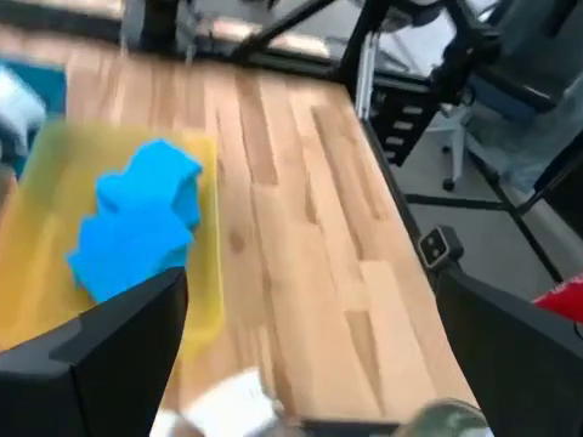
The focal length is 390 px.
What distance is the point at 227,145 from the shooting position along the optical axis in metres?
0.591

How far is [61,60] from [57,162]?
239 millimetres

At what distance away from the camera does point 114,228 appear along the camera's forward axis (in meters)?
0.380

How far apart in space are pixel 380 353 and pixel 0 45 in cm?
69.5

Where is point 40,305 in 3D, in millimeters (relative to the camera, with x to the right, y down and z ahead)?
(-237, 82, 364)

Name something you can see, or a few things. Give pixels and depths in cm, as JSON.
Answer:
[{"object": "sponges", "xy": [136, 219], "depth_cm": 38.8}]

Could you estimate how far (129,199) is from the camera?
410 mm

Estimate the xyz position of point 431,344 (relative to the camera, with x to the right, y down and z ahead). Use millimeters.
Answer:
(165, 148, 463)

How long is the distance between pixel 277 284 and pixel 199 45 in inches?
19.36

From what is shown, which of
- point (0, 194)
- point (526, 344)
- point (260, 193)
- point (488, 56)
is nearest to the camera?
point (526, 344)

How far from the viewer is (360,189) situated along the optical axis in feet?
2.019

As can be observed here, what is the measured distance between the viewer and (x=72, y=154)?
19.15 inches

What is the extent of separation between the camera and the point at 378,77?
0.846 m

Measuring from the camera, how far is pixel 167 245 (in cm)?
38.5

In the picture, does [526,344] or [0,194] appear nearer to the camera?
[526,344]

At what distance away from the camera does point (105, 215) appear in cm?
40.2

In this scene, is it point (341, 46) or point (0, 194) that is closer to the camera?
point (0, 194)

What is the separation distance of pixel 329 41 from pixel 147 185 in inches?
24.10
